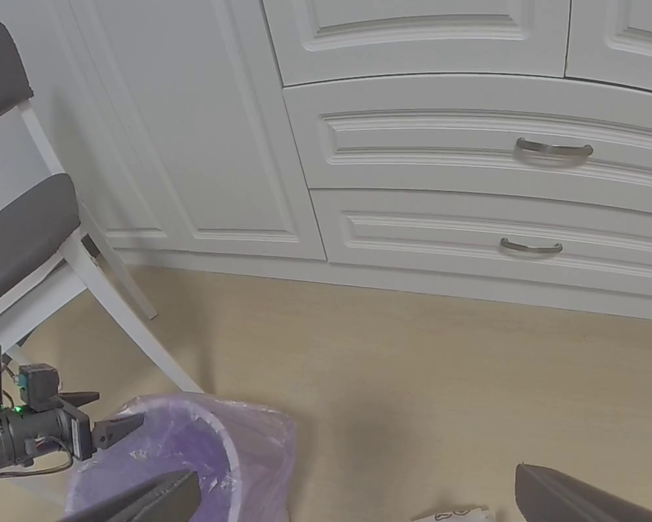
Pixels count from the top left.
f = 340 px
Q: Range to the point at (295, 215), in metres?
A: 0.684
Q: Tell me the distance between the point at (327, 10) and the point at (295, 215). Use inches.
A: 14.6
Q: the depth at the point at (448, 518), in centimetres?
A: 34.9
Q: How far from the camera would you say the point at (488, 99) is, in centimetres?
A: 41.3
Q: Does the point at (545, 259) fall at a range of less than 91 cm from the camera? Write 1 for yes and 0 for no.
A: 1
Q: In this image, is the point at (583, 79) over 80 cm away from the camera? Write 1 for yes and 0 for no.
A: 0
